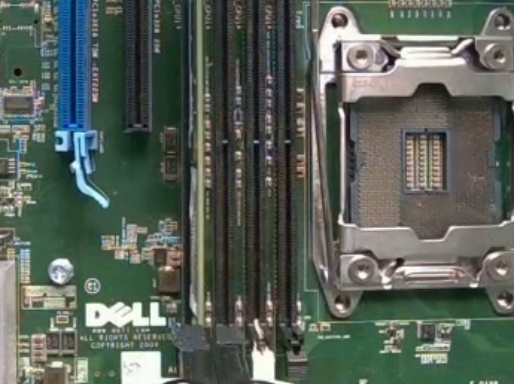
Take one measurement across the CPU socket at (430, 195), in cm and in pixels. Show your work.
Real size ≈ 8.4 cm
Edge pixels: (427, 36), (432, 287)
Apparent size = √((432 − 427)² + (287 − 36)²) = 251 px
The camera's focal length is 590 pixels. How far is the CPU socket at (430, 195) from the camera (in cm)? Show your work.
Distance = focal length × real size / apparent size = 590 × 8.4 / 251 = 19.7 cm
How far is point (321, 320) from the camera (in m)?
0.198
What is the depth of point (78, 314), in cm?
19.5
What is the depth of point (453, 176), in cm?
19.8
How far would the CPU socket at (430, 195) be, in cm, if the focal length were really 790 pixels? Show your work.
Distance = focal length × real size / apparent size = 790 × 8.4 / 251 = 26.4 cm
